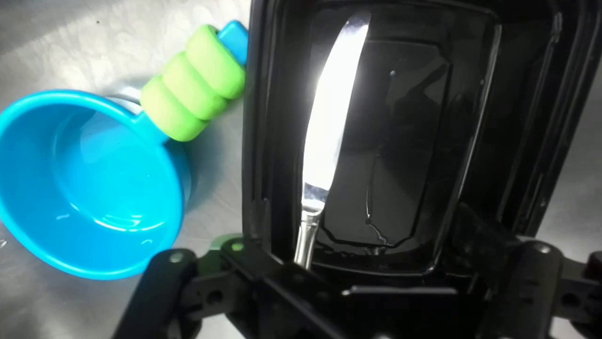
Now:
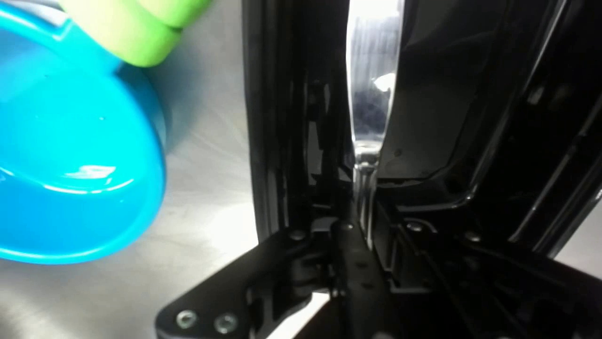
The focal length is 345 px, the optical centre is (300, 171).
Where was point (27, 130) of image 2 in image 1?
[98, 179]
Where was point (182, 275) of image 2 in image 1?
hidden
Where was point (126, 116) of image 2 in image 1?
[164, 171]
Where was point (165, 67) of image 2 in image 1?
[198, 144]
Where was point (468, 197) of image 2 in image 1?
[431, 267]
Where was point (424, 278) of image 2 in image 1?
on the gripper
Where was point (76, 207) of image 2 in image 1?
[116, 240]
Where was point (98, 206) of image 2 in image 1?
[132, 241]
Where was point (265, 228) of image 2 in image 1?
hidden
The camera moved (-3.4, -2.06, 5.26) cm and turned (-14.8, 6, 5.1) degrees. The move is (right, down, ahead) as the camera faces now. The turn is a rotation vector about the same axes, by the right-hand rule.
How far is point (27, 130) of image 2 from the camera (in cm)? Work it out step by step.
Same point in image 1: (98, 179)
Lens distortion: small
Corrected for the turn = (98, 179) rotated by (14.8, -6, -5.1) degrees = (38, 107)
Shift in y = 107 − 130 = -23 px
Pixels from centre = 107 − 171 = -64 px
Depth = (focal length × move down − pixels from centre × move ahead) ÷ shift = (345 × (-2.06) − (-64) × 5.26) ÷ (-23) = (-710.7 − (-336.64)) ÷ (-23) = -374.06 ÷ (-23) = 16.3 cm
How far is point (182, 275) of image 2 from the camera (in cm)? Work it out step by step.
Same point in image 1: hidden, so can't triangulate
Depth by eye ≈ 25.1 cm
